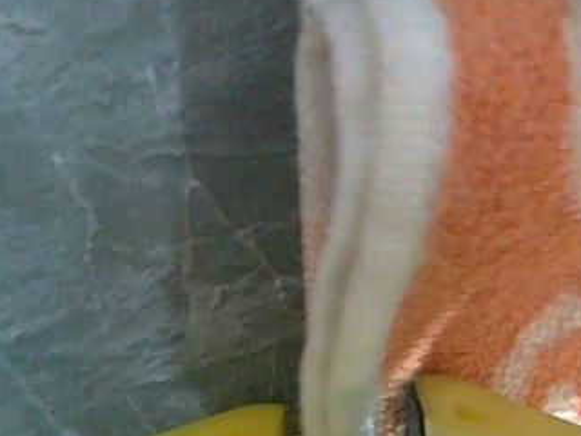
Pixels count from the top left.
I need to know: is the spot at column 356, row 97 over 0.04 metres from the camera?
Yes

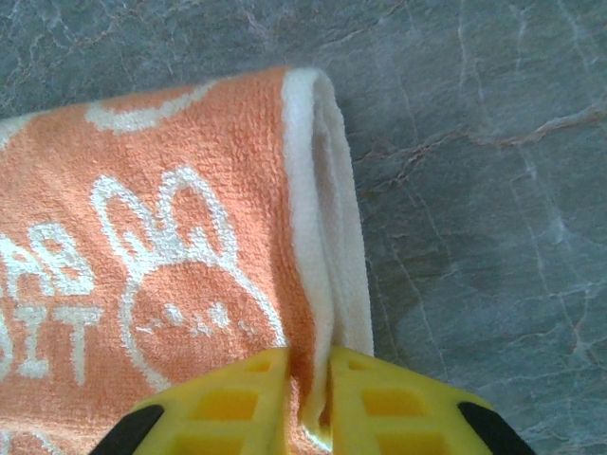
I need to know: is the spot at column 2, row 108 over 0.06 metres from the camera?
Yes

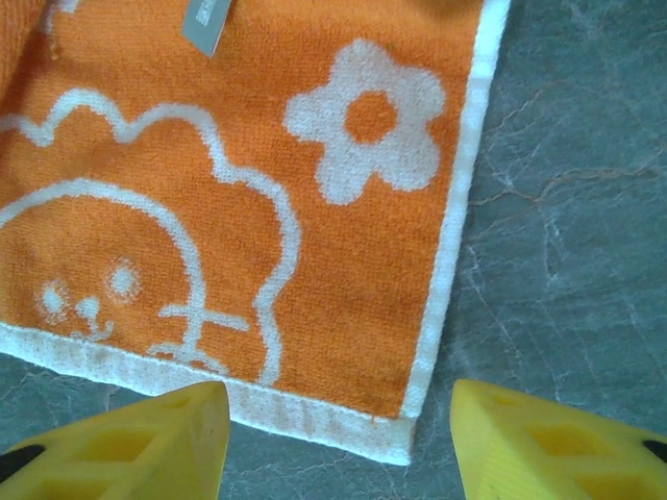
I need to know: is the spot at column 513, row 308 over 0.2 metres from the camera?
No

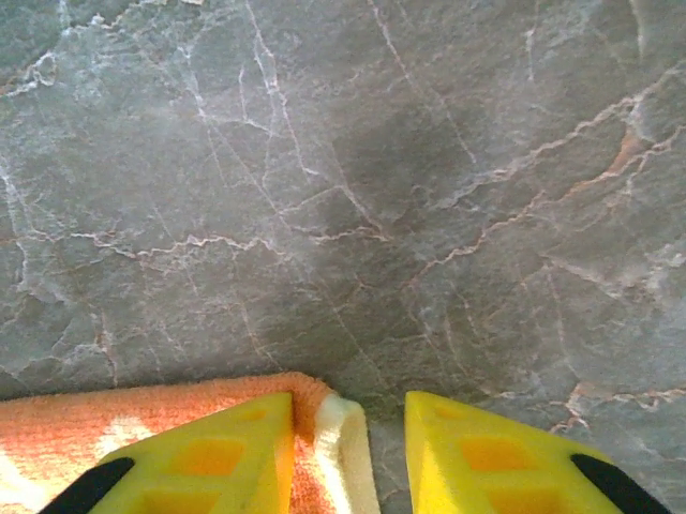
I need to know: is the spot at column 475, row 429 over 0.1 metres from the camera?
No

